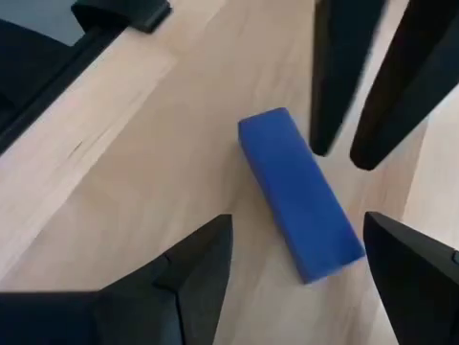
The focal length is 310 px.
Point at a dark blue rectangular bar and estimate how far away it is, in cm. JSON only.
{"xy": [311, 219], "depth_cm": 11.5}
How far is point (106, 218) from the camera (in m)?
0.134
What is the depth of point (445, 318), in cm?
6.3
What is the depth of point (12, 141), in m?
0.152
